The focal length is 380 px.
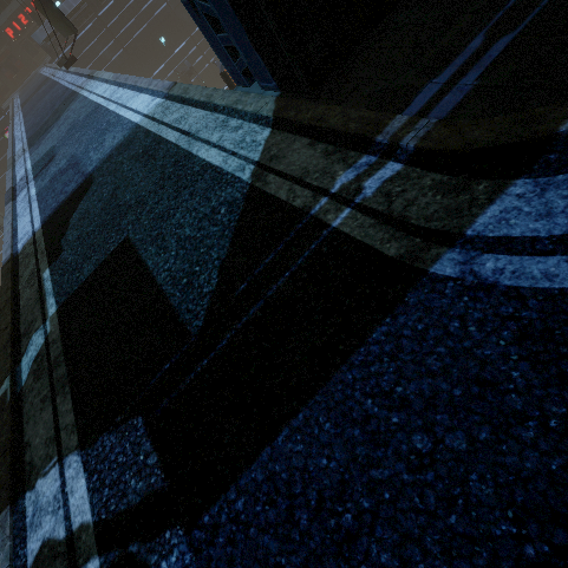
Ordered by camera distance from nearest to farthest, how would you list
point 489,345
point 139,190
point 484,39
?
point 489,345, point 484,39, point 139,190

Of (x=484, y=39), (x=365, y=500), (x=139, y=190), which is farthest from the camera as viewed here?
(x=139, y=190)

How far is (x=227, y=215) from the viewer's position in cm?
394

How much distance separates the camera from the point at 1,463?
3596mm

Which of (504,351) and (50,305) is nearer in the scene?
(504,351)

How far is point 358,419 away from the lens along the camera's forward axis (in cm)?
197

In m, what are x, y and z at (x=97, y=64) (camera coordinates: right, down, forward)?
(-17.38, -20.29, 37.51)

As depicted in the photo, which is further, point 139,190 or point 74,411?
point 139,190

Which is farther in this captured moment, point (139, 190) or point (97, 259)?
point (139, 190)

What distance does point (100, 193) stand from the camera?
6.69 metres

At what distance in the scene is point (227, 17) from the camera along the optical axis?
14.7 feet

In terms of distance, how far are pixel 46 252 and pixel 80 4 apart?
40113 mm

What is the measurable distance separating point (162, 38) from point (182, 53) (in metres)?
2.17

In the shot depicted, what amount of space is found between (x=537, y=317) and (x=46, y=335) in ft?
16.8

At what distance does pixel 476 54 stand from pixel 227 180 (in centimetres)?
257

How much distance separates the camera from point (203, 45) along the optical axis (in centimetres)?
4142

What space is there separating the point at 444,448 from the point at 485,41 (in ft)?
10.7

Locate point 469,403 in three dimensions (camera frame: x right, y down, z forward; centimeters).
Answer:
(88, 57, 173)

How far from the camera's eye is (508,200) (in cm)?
227

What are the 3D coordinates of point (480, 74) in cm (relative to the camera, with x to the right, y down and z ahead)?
(151, -159, 304)

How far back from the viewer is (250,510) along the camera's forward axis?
1996 mm

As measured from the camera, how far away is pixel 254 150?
4.41 m

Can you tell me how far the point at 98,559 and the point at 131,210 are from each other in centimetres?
429
